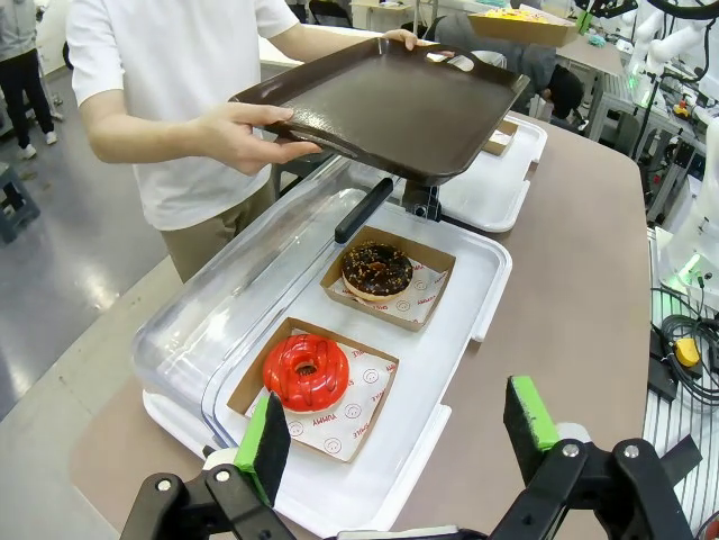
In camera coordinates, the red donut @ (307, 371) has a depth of 42.5 centimeters.
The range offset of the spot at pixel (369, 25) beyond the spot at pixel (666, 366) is 281.9 centimeters.
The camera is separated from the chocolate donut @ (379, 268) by 52.5 centimeters.
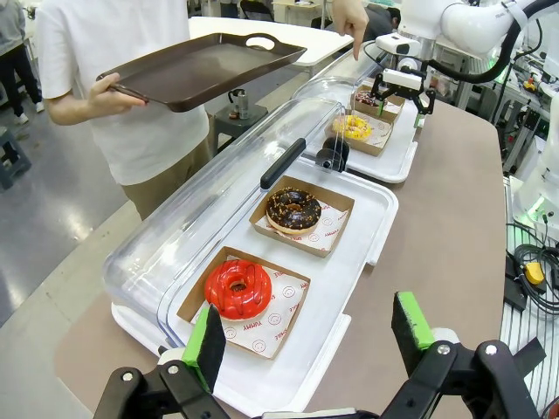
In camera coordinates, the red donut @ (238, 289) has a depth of 42.6 centimeters.
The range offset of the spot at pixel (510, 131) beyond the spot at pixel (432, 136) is 131.5 centimeters.
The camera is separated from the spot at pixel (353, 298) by 45.3 centimeters.
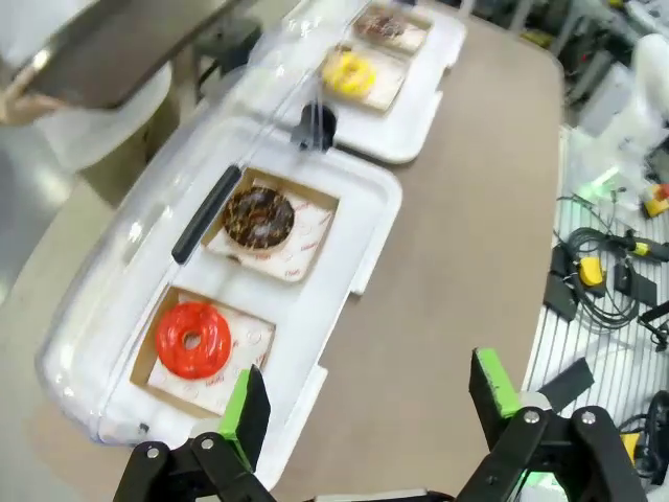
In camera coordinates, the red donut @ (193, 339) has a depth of 41.3 centimeters.
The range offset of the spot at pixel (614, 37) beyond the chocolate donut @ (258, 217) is 93.4 centimeters.
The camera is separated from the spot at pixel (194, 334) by 41.1 centimeters.
